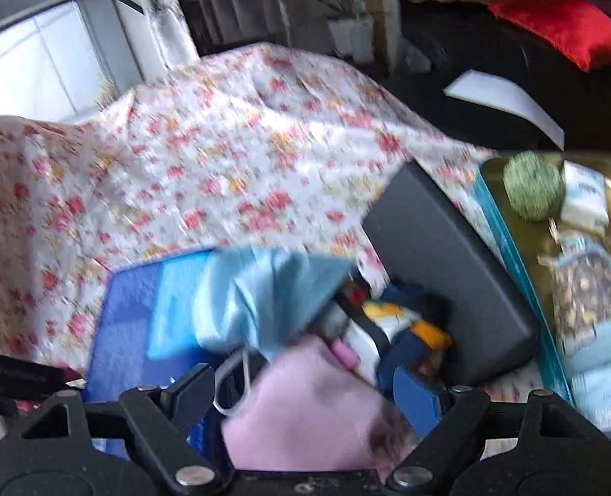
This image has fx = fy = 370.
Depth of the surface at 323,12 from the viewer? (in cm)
95.1 cm
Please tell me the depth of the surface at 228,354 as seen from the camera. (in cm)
19.4 cm
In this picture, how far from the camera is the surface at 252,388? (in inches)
7.1 in
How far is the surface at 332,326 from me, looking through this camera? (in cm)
21.0 cm
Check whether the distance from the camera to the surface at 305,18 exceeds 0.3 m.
Yes
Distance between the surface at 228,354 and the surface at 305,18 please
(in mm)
920 mm
